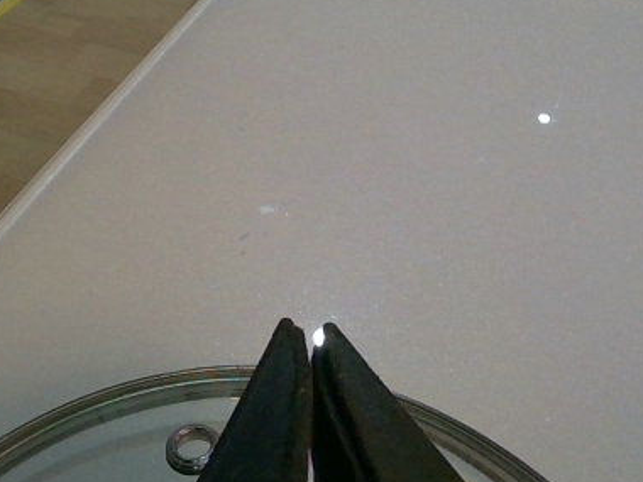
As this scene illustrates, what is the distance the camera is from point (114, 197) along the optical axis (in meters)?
0.292

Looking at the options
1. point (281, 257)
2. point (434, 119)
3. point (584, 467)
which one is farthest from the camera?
point (434, 119)

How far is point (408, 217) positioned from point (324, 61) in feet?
0.410

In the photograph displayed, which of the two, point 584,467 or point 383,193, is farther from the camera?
point 383,193

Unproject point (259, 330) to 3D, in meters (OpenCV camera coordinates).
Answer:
(-0.023, 0.033, 0.251)

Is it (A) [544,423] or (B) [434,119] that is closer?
(A) [544,423]

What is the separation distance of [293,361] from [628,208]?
259 millimetres

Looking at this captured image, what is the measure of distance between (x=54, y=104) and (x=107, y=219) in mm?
1306

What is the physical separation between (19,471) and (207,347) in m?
0.073

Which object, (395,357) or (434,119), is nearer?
(395,357)

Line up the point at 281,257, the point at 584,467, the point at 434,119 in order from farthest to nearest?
the point at 434,119 → the point at 281,257 → the point at 584,467

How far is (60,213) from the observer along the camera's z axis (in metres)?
0.284

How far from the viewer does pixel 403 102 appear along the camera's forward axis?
0.354m

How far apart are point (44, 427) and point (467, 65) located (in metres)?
0.286

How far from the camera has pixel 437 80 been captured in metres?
0.369

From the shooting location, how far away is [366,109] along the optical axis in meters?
0.347

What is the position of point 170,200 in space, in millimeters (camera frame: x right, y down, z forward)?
(-67, -18, 294)

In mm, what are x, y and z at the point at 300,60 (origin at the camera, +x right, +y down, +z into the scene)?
(-12, -102, 375)

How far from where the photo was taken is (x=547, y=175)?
320 millimetres

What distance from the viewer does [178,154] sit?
314 mm

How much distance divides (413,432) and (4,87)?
163.8 cm

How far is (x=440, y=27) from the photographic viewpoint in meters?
0.407

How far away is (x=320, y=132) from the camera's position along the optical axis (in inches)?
13.08
